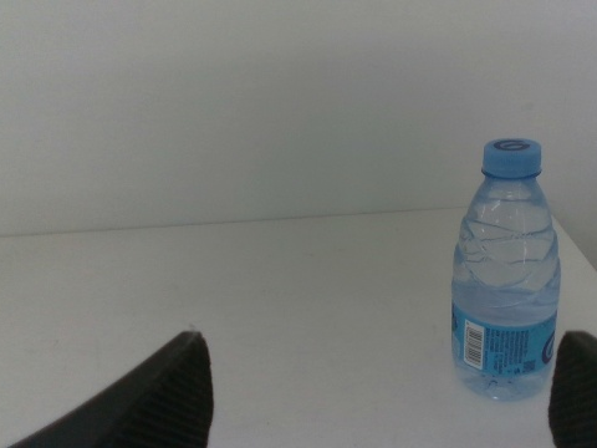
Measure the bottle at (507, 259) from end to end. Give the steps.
Real size: about 16.6 cm
Endpoints: (498, 400), (515, 139)
Size in the image = sqrt((515 - 498)^2 + (400 - 139)^2) = 262 px
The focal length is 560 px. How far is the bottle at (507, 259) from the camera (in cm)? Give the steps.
Depth = focal length * real size / size in the image = 560 * 16.6 / 262 = 35.5 cm
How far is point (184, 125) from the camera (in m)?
0.61
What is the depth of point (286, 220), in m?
0.65
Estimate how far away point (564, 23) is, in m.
0.57
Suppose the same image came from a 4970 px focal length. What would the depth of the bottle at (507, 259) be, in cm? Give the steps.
Depth = focal length * real size / size in the image = 4970 * 16.6 / 262 = 314.9 cm
